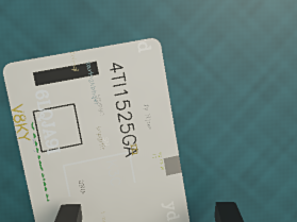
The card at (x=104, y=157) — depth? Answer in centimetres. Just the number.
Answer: 14.8
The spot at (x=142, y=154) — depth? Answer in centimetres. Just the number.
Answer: 15.0
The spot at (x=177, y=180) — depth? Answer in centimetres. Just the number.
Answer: 15.4
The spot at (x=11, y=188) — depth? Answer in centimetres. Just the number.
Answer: 14.7
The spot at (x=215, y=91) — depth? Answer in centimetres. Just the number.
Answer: 15.0
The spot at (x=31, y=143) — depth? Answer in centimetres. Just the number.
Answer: 14.4
